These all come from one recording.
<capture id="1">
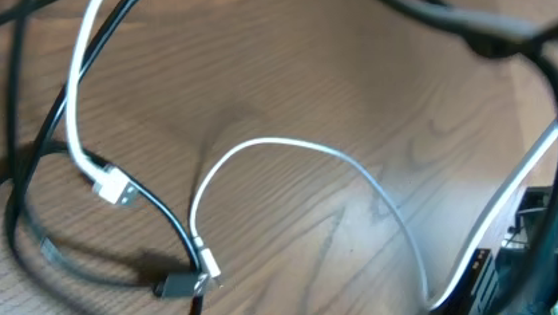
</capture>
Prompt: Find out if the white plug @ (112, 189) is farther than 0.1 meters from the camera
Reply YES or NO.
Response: YES

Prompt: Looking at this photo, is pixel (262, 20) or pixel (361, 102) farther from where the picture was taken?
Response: Pixel (361, 102)

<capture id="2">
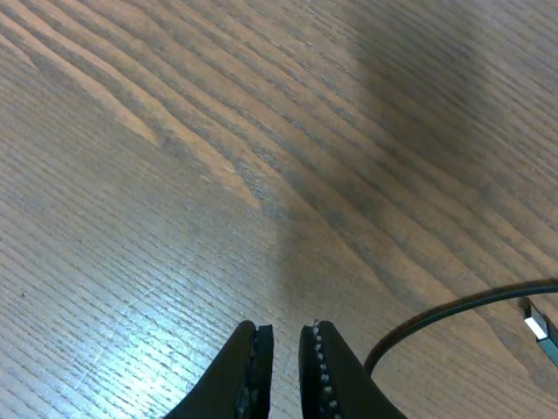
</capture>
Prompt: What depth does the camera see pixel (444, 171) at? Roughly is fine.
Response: ~0.19 meters

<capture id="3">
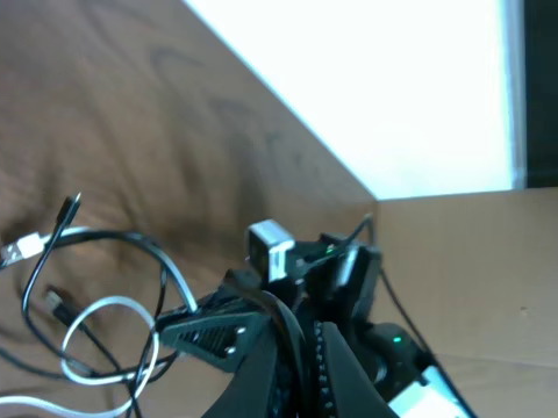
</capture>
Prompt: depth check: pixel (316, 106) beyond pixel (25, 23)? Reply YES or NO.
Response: YES

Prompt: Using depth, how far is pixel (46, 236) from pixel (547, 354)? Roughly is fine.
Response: ~0.94 meters

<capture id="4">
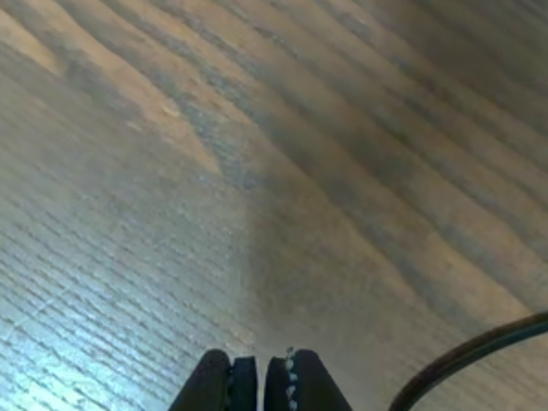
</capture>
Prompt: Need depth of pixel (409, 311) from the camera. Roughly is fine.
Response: ~0.19 meters

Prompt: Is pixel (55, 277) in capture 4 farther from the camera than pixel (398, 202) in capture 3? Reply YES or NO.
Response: NO

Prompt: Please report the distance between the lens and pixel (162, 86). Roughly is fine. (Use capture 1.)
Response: ~0.24 meters

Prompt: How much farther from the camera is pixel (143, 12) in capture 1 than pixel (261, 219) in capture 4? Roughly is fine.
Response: 0.05 meters

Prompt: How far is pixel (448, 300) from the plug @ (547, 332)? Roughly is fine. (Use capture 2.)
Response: ~0.05 meters

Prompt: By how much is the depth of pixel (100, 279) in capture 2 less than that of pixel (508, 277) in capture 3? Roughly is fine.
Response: 0.67 meters

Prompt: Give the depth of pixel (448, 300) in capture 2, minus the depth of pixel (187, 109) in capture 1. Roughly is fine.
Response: -0.07 meters

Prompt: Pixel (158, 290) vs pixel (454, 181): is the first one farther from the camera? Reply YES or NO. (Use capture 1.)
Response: NO

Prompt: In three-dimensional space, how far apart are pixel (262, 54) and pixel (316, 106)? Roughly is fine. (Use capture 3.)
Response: ~0.15 meters

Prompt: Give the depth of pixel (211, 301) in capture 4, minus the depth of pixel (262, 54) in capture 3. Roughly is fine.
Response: -0.42 meters

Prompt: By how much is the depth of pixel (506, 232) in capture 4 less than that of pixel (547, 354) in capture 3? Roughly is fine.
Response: 0.58 meters

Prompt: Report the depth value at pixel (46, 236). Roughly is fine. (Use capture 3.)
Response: ~0.34 meters

